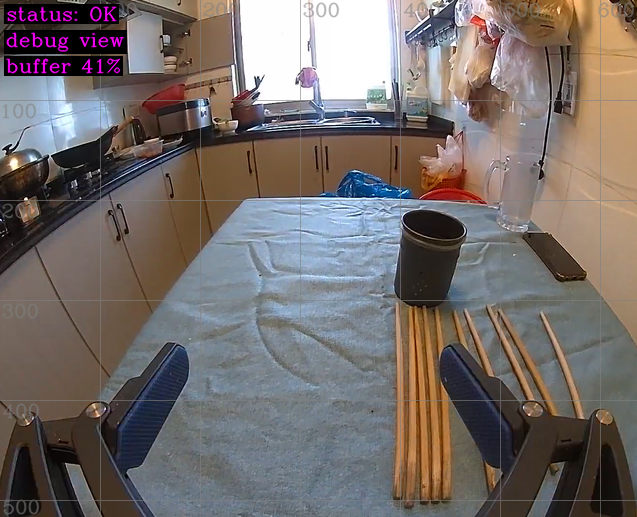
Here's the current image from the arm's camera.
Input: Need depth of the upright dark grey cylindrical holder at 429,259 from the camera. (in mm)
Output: 321mm
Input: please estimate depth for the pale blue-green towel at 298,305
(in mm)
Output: 372mm
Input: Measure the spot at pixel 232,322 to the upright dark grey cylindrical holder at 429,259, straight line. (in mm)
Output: 244mm
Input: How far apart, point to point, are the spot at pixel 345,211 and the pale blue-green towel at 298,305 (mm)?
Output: 312mm
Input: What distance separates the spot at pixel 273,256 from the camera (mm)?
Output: 478mm
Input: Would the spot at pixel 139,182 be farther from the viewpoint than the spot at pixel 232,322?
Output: Yes
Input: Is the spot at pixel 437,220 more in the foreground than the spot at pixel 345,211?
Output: Yes
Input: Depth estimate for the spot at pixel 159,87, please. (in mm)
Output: 1754mm
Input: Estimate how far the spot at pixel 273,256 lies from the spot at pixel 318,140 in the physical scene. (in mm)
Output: 1171mm
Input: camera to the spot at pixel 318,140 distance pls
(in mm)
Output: 1470mm
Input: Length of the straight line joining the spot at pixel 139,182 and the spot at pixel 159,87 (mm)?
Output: 1296mm
